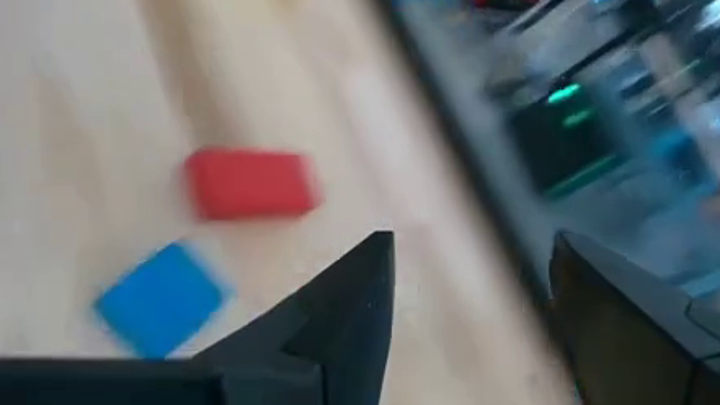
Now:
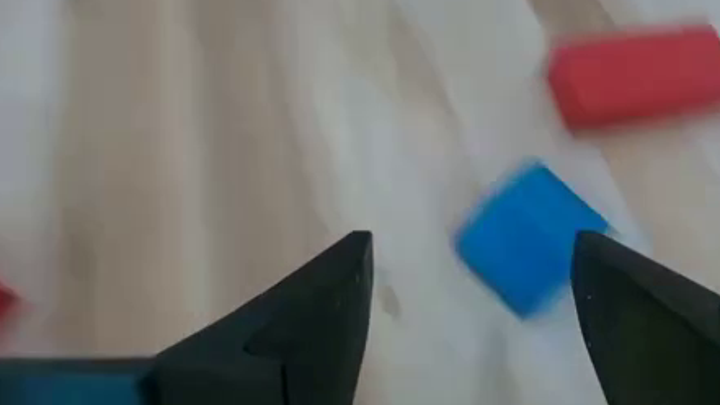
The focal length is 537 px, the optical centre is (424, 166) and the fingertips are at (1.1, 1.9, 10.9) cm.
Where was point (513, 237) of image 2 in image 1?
[152, 298]
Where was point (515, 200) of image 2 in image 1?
[154, 270]
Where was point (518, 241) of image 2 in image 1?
[155, 302]
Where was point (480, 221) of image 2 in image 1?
[120, 286]
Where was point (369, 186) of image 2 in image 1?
[4, 241]
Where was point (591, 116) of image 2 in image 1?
[217, 209]
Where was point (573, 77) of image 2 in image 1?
[210, 177]
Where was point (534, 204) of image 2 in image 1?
[173, 274]
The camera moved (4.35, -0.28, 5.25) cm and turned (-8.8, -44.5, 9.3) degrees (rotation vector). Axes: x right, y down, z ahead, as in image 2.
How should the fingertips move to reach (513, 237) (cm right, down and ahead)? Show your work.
In image 1: (152, 298)
Lens distortion: small
Without the rotation = (152, 298) rotated by (8.8, 44.5, -9.3) degrees = (611, 210)
Shift in x = 611 − 513 = 98 px
Pixels from centre = 611 − 424 = 187 px
Depth = (focal length × move right − pixels from centre × move ahead) ÷ shift = (537 × 4.35 − 187 × 5.25) ÷ 98 = (2335.95 − 981.75) ÷ 98 = 1354.2 ÷ 98 = 13.8 cm
Right of the camera = (x − centre x) × depth ÷ focal length = (513 − 424) × 13.8 ÷ 537 = 2.3 cm
Down from the camera = (y − centre y) × depth ÷ focal length = (237 − 166) × 13.8 ÷ 537 = 1.8 cm
Offset = (right, down, depth) − fingertips = (2.3, 1.8, 13.8) − (1.1, 1.9, 10.9) = (1.2, -0.1, 2.9) cm
Is that point where the fingertips would close? no
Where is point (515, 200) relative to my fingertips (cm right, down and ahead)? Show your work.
In image 1: (154, 270)
Lens distortion: small
Without the rotation = (154, 270) rotated by (8.8, 44.5, -9.3) degrees = (609, 184)
Shift in x = 609 − 515 = 94 px
Pixels from centre = 609 − 424 = 185 px
Depth = (focal length × move right − pixels from centre × move ahead) ÷ shift = (537 × 4.35 − 185 × 5.25) ÷ 94 = (2335.95 − 971.25) ÷ 94 = 1364.7 ÷ 94 = 14.5 cm
Right of the camera = (x − centre x) × depth ÷ focal length = (515 − 424) × 14.5 ÷ 537 = 2.5 cm
Down from the camera = (y − centre y) × depth ÷ focal length = (200 − 166) × 14.5 ÷ 537 = 0.9 cm
Offset = (right, down, depth) − fingertips = (2.5, 0.9, 14.5) − (1.1, 1.9, 10.9) = (1.4, -1.0, 3.6) cm
Is that point where the fingertips would close? no
